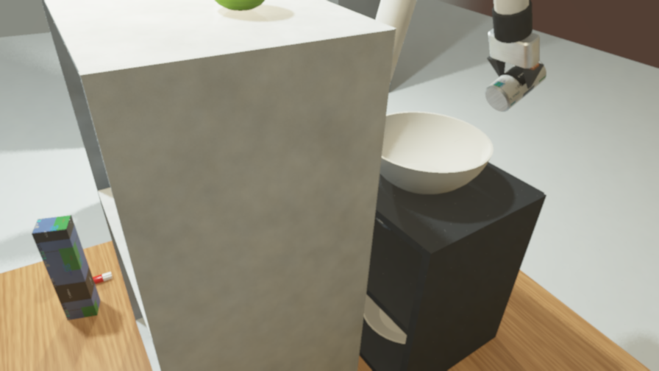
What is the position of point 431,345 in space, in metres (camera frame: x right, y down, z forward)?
(0.140, 0.221, 0.637)

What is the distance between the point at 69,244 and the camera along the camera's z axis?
69.6 cm

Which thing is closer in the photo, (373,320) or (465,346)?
(465,346)

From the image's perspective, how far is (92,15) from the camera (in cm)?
38.5

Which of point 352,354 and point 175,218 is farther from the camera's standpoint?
point 352,354

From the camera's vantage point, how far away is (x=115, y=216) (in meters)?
0.584

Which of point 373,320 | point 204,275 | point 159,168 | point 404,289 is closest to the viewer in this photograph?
point 159,168

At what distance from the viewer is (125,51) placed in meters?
0.314

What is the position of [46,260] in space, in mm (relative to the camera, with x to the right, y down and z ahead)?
(-430, 115, 702)

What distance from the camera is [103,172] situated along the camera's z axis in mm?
621

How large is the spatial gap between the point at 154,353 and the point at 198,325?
1.164 feet

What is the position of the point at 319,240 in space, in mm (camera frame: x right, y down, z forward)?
(-10, 55, 462)

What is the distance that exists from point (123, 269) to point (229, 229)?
0.406 m

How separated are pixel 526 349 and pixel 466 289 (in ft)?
0.792

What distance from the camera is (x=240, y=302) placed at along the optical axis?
44.5 cm

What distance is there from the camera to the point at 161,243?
0.363m

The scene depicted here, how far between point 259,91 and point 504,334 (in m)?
0.648

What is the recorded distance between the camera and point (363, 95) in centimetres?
40.0

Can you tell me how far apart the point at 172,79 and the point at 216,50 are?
1.54 inches

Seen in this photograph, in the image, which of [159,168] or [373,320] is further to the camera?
[373,320]

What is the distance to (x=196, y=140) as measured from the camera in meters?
0.335

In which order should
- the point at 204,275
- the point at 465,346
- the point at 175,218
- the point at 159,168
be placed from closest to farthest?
the point at 159,168 < the point at 175,218 < the point at 204,275 < the point at 465,346

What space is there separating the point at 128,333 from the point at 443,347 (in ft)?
1.651
